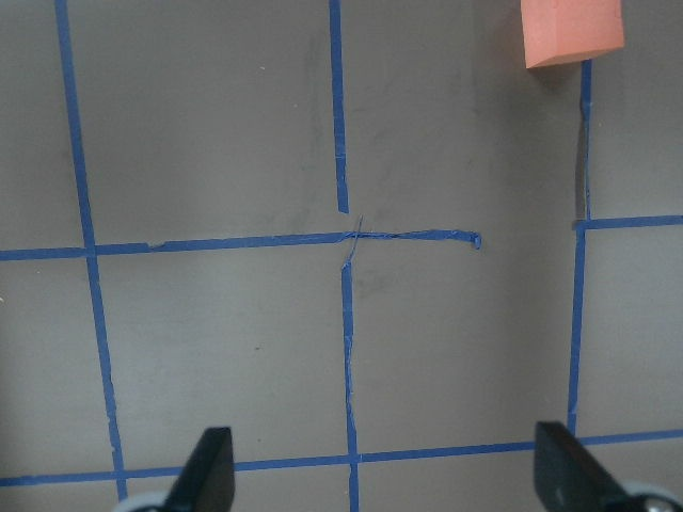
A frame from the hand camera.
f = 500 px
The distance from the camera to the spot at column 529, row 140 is 18.8 in.
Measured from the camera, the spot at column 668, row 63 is 18.5 in away.
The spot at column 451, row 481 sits 21.3 in from the camera.
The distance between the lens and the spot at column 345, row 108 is 18.2 in.
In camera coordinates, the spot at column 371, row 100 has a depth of 18.2 in.
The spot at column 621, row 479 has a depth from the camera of 21.7 in.
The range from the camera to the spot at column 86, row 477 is 20.4 in.
